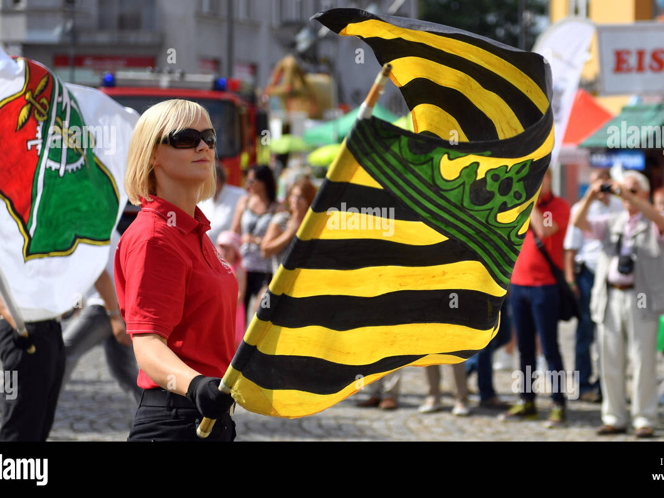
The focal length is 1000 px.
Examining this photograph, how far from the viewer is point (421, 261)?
266 centimetres

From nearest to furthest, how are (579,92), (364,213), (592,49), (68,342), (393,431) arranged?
(364,213) → (68,342) → (393,431) → (579,92) → (592,49)

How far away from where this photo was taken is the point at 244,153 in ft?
50.3

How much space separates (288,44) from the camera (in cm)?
2460

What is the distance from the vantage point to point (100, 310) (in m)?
6.51

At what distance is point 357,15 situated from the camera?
2.92m

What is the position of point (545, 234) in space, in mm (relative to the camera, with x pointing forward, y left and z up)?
(8110, -1730, 114)

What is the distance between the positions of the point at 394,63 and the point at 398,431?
4949 mm

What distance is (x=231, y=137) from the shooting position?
14649 mm

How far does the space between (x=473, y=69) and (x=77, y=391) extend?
6702 mm

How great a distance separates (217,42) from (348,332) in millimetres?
40048

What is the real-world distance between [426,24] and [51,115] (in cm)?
282

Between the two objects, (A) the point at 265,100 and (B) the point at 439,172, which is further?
(A) the point at 265,100

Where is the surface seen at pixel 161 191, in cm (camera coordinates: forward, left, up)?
(311, 52, 18)

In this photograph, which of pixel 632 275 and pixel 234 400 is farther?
pixel 632 275

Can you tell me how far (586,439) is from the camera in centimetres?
753

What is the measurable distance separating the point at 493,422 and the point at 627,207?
202cm

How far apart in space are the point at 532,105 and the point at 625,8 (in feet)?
71.2

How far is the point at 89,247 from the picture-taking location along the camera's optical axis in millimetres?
5166

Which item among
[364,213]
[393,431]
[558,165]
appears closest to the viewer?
[364,213]

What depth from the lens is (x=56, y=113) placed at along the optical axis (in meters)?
5.21

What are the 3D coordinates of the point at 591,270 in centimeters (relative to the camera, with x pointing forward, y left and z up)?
(958, -249, -20)

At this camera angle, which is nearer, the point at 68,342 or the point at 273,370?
the point at 273,370
